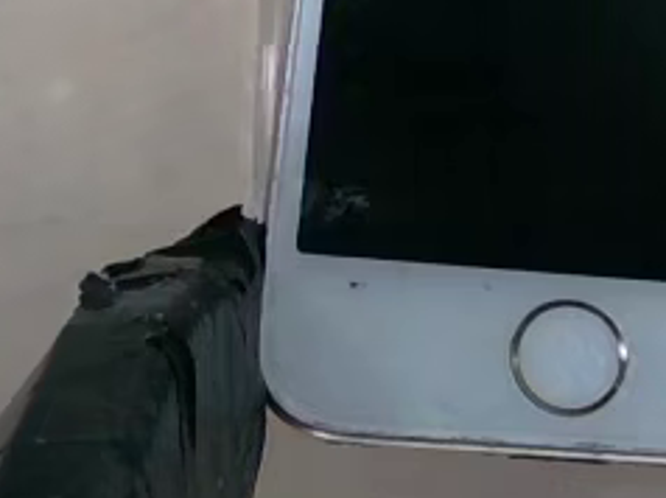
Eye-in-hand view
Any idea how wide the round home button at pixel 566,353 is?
10 millimetres
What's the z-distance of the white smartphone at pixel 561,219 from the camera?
100 millimetres
